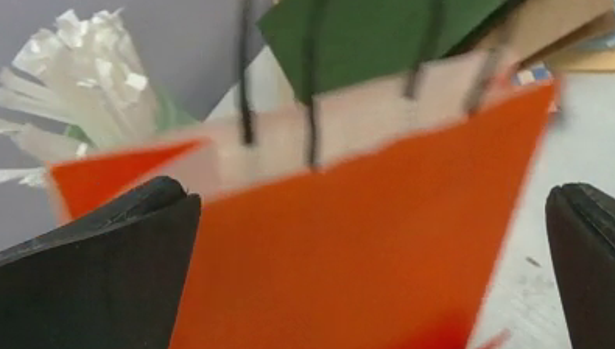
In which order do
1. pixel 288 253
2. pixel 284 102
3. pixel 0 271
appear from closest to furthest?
1. pixel 0 271
2. pixel 288 253
3. pixel 284 102

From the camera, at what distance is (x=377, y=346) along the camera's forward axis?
30.3cm

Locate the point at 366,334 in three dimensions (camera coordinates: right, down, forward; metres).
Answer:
(0.026, 0.067, 0.291)

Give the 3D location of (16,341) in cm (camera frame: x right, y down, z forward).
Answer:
(-3.3, 1.9, 8.4)

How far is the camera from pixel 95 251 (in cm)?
10.5

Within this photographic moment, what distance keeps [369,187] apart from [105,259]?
14.1 centimetres

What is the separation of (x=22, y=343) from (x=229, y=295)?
14.5cm

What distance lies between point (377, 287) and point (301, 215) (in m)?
0.065

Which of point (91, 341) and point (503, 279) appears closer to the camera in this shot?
point (91, 341)

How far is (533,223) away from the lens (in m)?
0.528

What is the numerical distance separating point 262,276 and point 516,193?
0.425 ft

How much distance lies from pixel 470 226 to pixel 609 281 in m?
0.184

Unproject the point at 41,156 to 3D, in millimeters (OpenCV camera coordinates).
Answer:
(-192, -14, 516)

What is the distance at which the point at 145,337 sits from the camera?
0.128 m

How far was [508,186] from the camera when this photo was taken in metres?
0.289

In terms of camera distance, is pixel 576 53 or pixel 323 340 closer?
pixel 323 340

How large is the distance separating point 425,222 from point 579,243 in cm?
14.4

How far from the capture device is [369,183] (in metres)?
0.237

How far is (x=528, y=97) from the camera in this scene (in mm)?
261

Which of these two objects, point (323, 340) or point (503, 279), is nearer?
point (323, 340)

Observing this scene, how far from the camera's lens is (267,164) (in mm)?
230

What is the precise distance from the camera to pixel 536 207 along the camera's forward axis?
532 millimetres

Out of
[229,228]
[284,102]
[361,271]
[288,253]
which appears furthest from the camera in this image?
[284,102]
